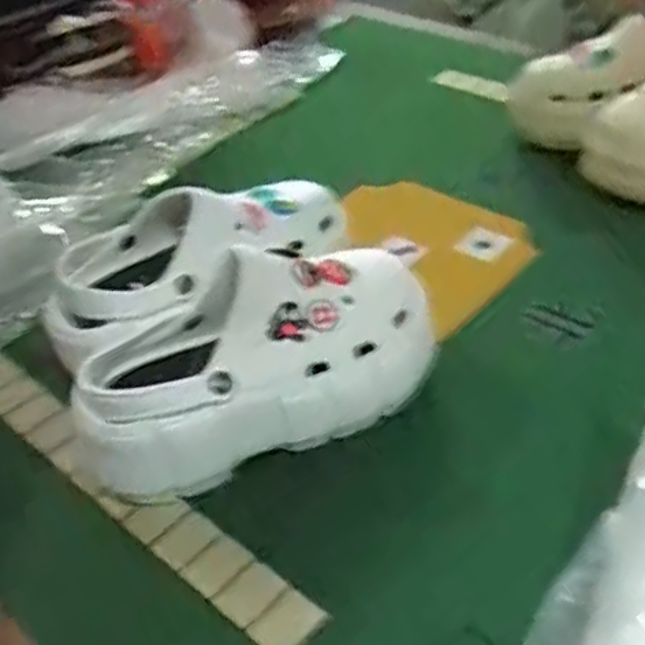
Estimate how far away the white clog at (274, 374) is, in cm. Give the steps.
Edge pixels: (74, 427), (423, 289)
Real size ≈ 26.6 cm
Size in the image = √((423 - 74)² + (427 - 289)²) = 375 px
Focal length ≈ 820 px
Distance from the camera = focal length × real size / size in the image = 820 × 26.6 / 375 = 58.2 cm
